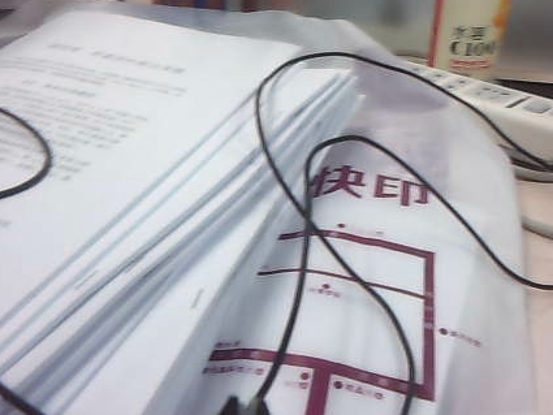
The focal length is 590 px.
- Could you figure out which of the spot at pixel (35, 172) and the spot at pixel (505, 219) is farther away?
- The spot at pixel (505, 219).
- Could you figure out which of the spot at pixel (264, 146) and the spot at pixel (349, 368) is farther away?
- The spot at pixel (264, 146).
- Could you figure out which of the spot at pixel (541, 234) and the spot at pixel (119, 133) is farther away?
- The spot at pixel (541, 234).
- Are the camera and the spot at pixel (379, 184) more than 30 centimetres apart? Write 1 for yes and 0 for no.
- 1
